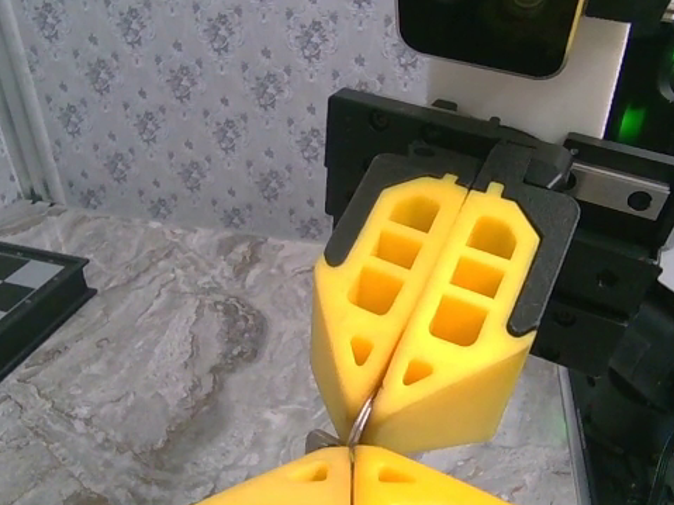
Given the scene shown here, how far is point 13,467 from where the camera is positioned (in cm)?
41.6

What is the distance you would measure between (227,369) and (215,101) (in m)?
0.38

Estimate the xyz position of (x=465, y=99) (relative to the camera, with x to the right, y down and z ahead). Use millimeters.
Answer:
(37, -44, 160)

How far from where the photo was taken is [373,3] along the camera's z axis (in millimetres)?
628

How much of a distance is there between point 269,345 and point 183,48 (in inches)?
15.85

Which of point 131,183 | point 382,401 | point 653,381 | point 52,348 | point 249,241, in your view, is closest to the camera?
point 382,401

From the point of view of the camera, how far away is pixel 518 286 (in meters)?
0.12

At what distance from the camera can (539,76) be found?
0.13 meters

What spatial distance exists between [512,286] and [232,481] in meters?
0.36

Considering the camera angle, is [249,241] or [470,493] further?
[249,241]

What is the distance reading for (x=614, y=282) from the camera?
0.508ft

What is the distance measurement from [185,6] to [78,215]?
308mm

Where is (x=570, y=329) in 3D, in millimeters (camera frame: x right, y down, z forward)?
(70, 23, 164)

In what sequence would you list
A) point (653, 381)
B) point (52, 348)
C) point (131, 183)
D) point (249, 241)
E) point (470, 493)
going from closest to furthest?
point (470, 493), point (653, 381), point (52, 348), point (249, 241), point (131, 183)

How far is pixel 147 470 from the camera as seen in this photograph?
418 millimetres

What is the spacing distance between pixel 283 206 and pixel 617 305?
65.4cm

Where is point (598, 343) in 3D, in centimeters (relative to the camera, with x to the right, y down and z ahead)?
(7.8, 2.7, 16.2)

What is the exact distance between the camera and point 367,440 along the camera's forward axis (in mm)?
107

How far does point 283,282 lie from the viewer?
63.3 cm

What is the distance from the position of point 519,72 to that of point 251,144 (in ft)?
2.11

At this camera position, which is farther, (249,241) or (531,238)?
(249,241)

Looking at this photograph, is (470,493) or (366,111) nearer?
(470,493)

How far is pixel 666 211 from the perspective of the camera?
5.75 inches
